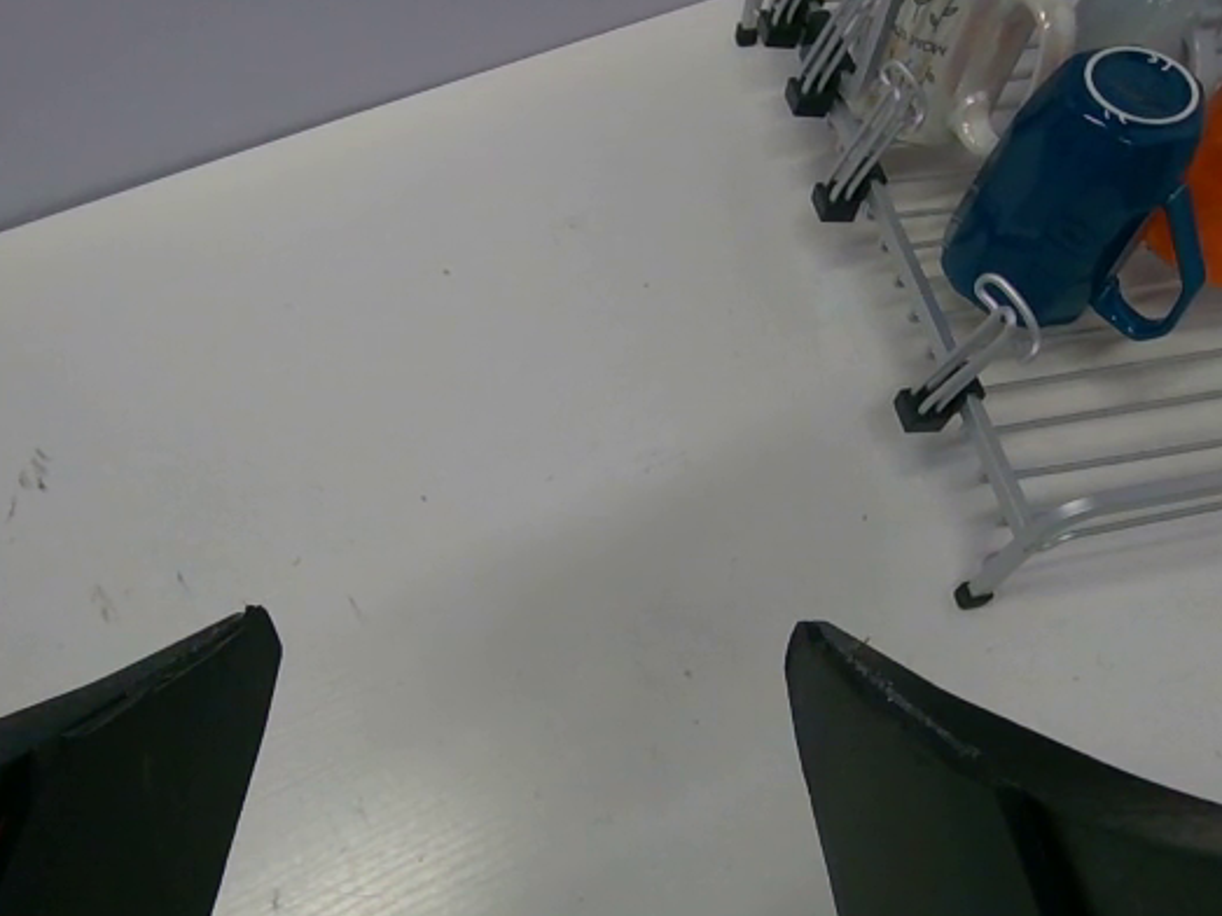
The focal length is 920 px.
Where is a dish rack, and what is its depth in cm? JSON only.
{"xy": [1099, 433], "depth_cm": 49.1}
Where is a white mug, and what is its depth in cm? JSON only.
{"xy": [970, 12], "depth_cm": 44.5}
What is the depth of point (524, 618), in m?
0.44
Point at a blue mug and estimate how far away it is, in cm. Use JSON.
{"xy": [1094, 153], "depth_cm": 38.3}
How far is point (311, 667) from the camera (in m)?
0.43
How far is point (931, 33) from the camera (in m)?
0.46
